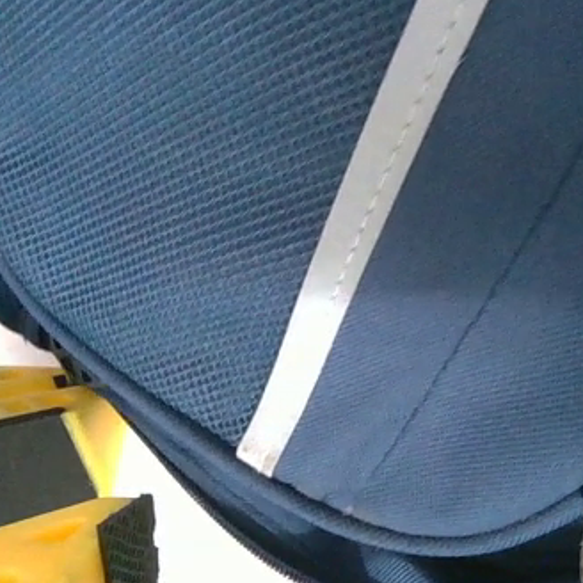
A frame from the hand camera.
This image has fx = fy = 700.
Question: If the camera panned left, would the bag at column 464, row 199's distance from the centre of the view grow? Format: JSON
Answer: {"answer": "yes"}

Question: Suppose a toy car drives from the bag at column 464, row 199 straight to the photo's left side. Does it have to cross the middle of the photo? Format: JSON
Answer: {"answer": "yes"}

